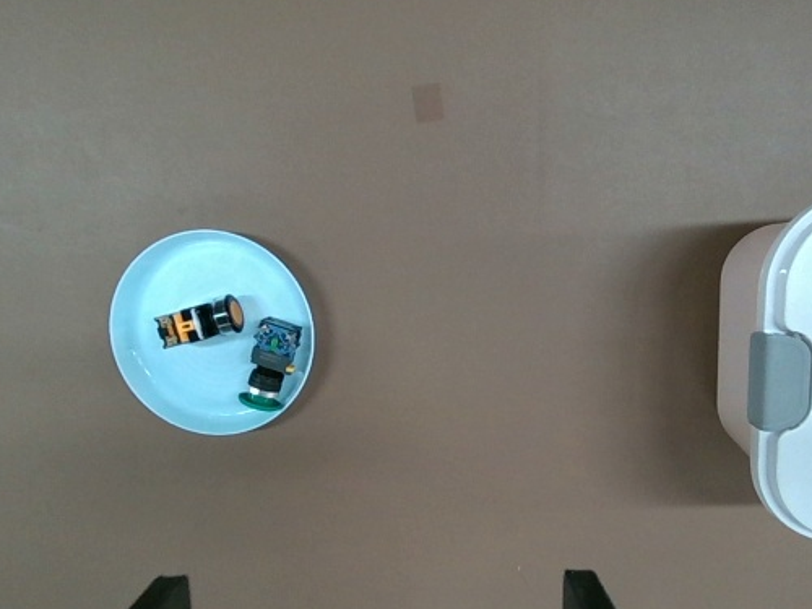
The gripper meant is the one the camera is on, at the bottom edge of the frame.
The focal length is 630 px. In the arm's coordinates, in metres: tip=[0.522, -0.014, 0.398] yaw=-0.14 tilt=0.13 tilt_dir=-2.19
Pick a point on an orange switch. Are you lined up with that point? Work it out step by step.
Orange switch: pixel (203, 323)
Going straight down, the gripper lands at: (435, 324)
Gap right in the picture ≈ -0.196 m
Gap up in the picture ≈ 0.010 m
Picture right, in the arm's axes = (cos(yaw), sin(yaw)) = (cos(-0.14), sin(-0.14)) = (0.990, -0.140)
Picture up, in the arm's axes = (-sin(yaw), cos(yaw)) = (0.140, 0.990)
Move = gap right × picture right + gap up × picture up = -0.196 × (0.990, -0.140) + 0.010 × (0.140, 0.990) = (-0.193, 0.037) m
Goal = tip + move = (0.522, -0.014) + (-0.193, 0.037) = (0.329, 0.023) m
Length of the move = √((-0.193)² + 0.037²) = 0.197 m
Lined up (within 0.02 m)? 0.197 ≥ 0.02, so no
